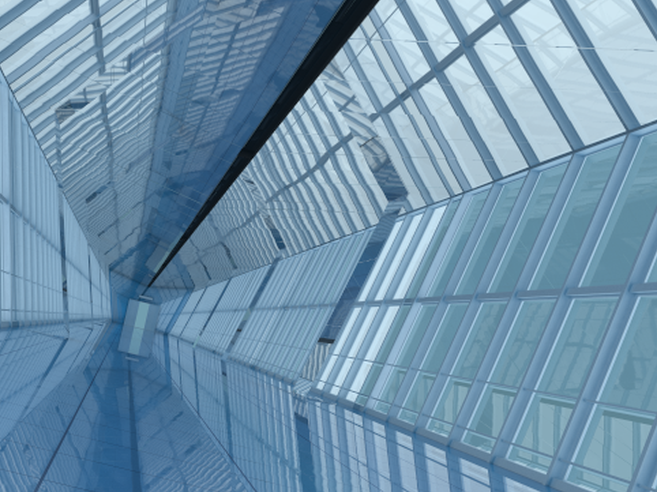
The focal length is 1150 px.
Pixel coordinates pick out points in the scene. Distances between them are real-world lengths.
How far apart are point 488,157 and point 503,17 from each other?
8981 mm

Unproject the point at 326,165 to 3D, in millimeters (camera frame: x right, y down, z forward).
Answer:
(-25, -1378, 20359)

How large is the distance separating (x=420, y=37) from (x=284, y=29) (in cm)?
136

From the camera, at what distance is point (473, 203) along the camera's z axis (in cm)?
4056

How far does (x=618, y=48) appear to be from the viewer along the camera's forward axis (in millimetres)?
11343

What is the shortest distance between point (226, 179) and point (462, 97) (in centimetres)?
1051

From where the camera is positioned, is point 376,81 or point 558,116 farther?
point 558,116

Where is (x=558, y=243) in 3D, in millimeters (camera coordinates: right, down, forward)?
(6468, -256, 35064)

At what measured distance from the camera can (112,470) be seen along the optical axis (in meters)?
5.66

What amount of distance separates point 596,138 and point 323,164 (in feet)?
16.4

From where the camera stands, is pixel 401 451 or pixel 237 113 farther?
pixel 237 113

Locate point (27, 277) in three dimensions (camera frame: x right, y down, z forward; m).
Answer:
(-5.89, 0.64, 23.16)

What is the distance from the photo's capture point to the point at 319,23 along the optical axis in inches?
420

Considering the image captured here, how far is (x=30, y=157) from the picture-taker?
23277 millimetres

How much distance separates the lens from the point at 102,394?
10.5m

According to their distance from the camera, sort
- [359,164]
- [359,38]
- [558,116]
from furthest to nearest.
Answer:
1. [359,164]
2. [558,116]
3. [359,38]

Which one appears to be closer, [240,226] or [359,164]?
[359,164]

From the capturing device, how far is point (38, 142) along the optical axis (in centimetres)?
2332

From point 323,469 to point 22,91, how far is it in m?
16.1

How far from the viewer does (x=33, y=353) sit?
14.6 m

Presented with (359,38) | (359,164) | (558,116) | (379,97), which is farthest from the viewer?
(359,164)

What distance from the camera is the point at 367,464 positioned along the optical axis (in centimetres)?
1022

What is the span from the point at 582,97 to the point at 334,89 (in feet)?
9.43
